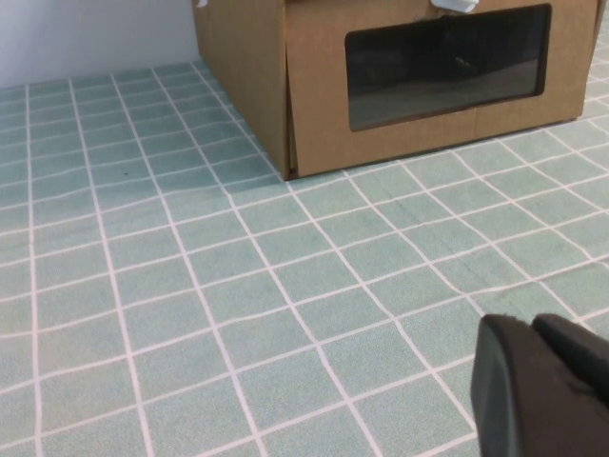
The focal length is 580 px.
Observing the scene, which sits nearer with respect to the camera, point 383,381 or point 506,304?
point 383,381

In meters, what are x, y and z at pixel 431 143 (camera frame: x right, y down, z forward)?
(0.108, -0.078, 0.498)

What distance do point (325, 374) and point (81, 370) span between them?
0.132 meters

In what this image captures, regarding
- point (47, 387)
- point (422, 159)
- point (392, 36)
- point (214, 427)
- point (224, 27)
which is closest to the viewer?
point (214, 427)

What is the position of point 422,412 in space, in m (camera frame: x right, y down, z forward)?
(0.057, 0.087, 0.283)

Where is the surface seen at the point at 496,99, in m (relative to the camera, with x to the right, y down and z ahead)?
(0.164, -0.116, 0.503)

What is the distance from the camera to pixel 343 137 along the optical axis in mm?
462

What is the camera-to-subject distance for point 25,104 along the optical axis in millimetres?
642

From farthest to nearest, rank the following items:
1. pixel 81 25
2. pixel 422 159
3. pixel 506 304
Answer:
pixel 81 25
pixel 422 159
pixel 506 304

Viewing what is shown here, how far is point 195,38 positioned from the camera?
741mm

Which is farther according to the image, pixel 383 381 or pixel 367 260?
pixel 367 260

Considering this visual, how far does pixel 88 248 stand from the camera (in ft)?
1.346

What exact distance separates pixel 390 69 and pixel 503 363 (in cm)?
39.1

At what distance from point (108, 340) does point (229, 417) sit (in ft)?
0.309

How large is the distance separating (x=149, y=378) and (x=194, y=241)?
0.411ft

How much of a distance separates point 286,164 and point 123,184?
139 mm

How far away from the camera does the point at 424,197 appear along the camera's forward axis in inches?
17.49

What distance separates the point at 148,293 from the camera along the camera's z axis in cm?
36.7

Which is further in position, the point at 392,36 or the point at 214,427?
the point at 392,36

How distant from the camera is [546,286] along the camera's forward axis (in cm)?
35.5

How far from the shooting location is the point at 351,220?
16.69 inches

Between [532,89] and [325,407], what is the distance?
35.9cm

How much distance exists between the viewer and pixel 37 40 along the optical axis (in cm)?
68.4
